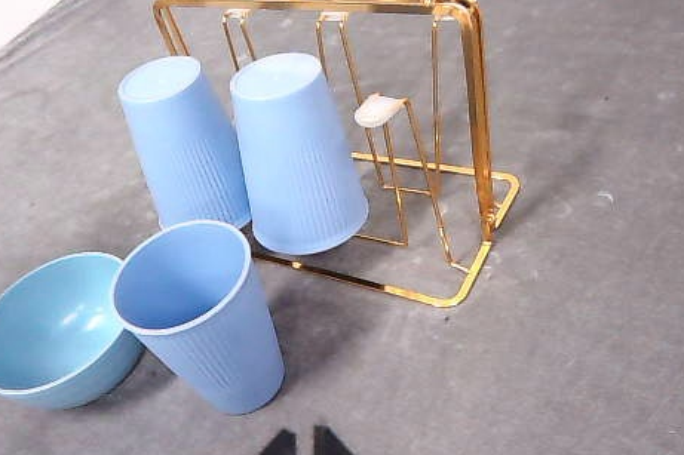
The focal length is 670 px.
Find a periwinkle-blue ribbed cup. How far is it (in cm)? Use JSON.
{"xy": [189, 294], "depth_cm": 40.5}
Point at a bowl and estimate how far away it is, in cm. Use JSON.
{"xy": [49, 349], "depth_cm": 49.5}
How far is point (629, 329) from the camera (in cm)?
38.8
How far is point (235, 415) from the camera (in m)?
0.429
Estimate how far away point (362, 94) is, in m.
0.620
